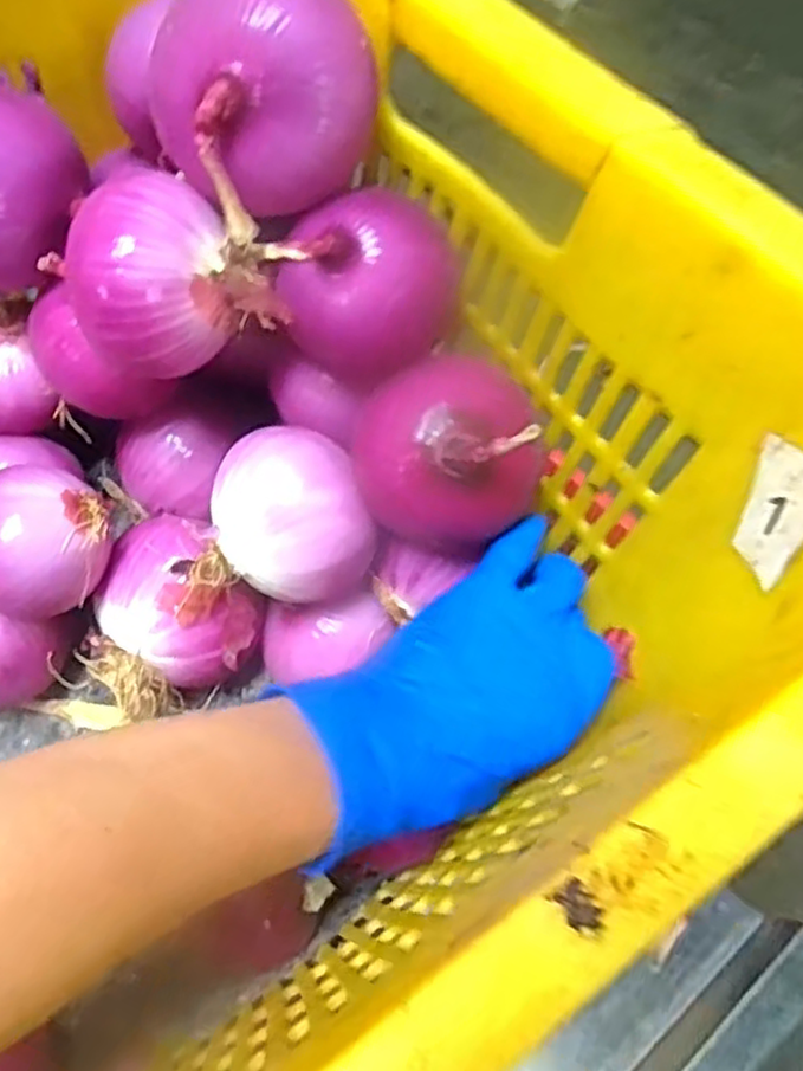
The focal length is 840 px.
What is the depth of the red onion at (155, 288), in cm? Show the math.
Endpoints: (152, 170), (152, 378)
Physical size: about 8.5 cm
Size in the image = 378 - 170 = 208 px
Distance = focal length * physical size / size in the image = 840 * 8.5 / 208 = 34.3 cm
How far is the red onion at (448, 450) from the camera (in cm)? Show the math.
Endpoints: (448, 352), (448, 549)
Physical size: about 7.8 cm
Size in the image = 549 - 352 = 197 px
Distance = focal length * physical size / size in the image = 840 * 7.8 / 197 = 33.3 cm
